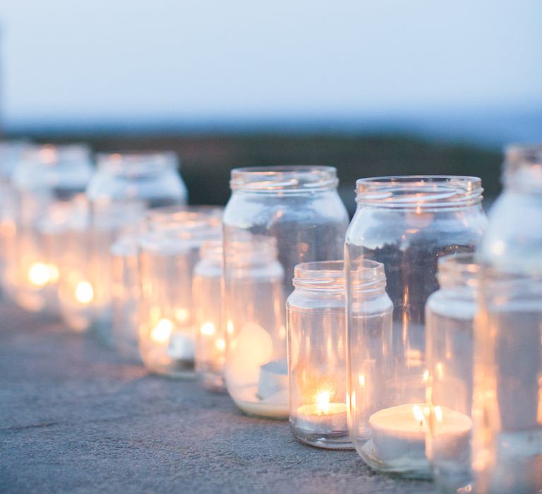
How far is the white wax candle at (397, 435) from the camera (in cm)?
174.1
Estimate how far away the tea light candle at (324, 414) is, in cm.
199.0
